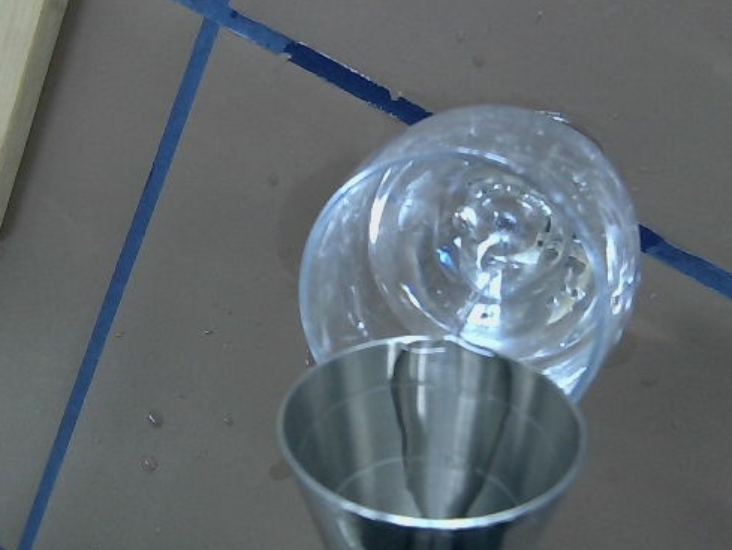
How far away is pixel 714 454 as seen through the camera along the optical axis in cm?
32.0

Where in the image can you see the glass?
(485, 249)

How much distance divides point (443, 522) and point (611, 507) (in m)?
0.204

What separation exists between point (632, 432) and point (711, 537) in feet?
0.201

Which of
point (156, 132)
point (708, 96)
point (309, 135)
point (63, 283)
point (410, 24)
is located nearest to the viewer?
point (708, 96)

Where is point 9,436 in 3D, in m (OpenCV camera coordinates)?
(-0.235, 0.107, 0.462)

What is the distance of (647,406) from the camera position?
32.5 cm

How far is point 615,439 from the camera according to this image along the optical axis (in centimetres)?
33.3

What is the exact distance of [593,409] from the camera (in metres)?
0.333

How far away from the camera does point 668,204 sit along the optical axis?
302 mm

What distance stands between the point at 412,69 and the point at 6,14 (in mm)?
222

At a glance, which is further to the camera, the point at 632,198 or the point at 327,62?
the point at 327,62

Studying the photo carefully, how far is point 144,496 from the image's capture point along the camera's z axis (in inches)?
17.20

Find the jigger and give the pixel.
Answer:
(431,459)

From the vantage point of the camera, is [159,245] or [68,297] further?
[68,297]

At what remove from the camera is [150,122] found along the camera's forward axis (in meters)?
0.374

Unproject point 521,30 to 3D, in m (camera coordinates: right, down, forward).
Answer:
(0.069, -0.108, 0.305)

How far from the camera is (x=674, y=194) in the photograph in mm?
301

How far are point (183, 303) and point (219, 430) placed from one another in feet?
0.255
